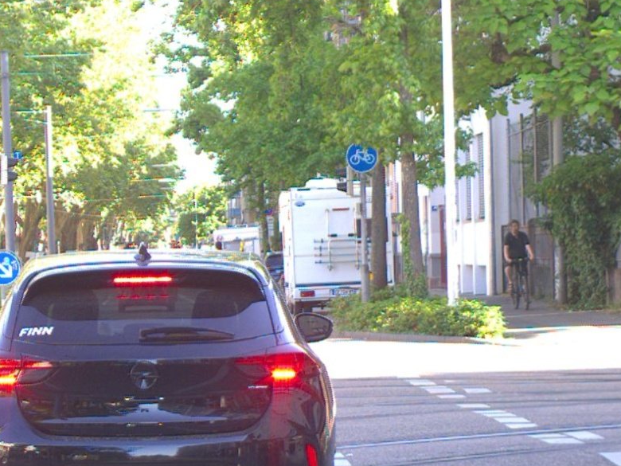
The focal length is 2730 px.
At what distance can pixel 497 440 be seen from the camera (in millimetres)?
20119

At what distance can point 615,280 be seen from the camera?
5276 cm

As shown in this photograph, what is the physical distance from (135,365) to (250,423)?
1.74ft

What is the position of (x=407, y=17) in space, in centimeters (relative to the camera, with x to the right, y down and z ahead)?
(163, -362, 4622)

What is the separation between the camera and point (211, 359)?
1125 centimetres

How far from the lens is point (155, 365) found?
1131cm

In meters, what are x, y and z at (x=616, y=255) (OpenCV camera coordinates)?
(5.84, 0.42, 52.32)

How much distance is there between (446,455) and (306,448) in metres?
7.21

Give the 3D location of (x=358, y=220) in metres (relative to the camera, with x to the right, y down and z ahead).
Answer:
(1.05, -0.28, 59.61)

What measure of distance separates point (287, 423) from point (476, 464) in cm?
686

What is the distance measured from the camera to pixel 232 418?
37.1 feet

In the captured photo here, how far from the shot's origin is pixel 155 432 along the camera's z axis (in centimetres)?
1132

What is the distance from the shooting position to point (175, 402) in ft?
36.9

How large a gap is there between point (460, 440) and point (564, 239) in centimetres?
4320

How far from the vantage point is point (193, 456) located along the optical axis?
11.2m

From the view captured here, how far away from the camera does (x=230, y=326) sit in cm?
1153
